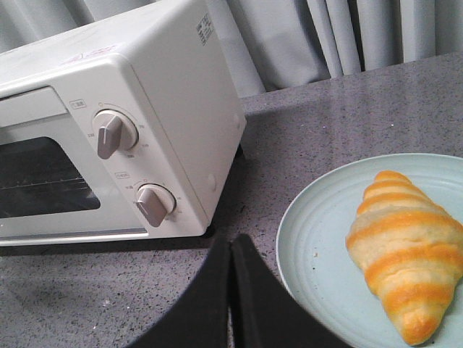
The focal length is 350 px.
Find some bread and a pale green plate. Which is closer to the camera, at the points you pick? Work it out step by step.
Bread: pixel (406, 251), depth ≈ 23.8 cm
Pale green plate: pixel (325, 254), depth ≈ 30.6 cm
Comparison: 23.8 < 30.6
Answer: bread
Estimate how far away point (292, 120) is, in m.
0.52
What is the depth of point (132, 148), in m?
0.29
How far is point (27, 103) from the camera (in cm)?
28.5
